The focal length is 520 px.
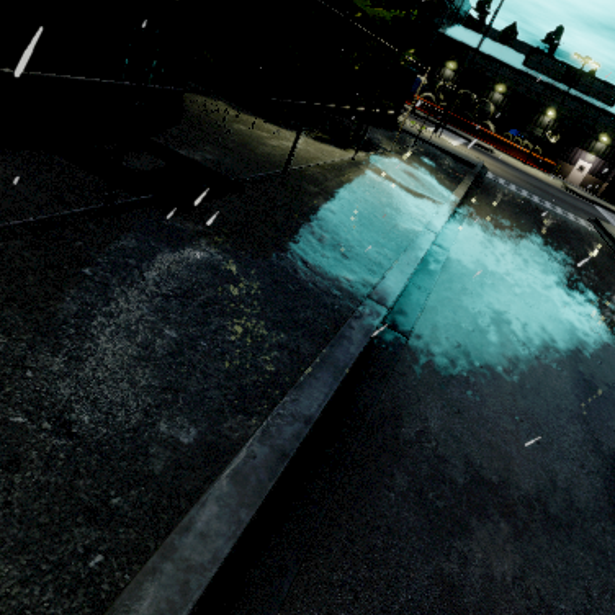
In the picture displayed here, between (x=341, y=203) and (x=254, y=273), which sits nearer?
(x=254, y=273)

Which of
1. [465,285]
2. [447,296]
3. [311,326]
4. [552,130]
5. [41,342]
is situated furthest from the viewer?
[552,130]

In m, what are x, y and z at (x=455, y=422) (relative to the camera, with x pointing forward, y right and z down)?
(5.53, 1.59, 1.23)

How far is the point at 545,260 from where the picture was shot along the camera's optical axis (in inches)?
587

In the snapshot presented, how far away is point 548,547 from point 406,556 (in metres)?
1.55

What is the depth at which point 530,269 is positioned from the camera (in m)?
13.2

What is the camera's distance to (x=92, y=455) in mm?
3629

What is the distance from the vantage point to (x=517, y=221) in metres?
19.0

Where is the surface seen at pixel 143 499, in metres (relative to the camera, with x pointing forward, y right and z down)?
(3.53, -1.09, 1.28)

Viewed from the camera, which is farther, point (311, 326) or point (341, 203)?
point (341, 203)

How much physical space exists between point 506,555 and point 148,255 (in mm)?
4583

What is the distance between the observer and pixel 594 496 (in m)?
5.37

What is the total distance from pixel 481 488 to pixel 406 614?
5.70 feet

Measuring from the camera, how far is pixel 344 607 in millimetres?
3205

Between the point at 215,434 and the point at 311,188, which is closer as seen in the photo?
the point at 215,434

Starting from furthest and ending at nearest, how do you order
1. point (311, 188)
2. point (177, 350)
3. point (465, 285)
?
point (311, 188)
point (465, 285)
point (177, 350)

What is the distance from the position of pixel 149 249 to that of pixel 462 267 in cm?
692

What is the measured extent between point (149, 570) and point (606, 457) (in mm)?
5691

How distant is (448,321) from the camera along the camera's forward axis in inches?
312

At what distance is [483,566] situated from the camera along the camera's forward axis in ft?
12.9

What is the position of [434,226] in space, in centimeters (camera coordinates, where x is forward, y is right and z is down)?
(1158, 284, -180)

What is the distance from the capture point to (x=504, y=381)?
6.88m

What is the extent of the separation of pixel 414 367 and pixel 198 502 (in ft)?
12.2
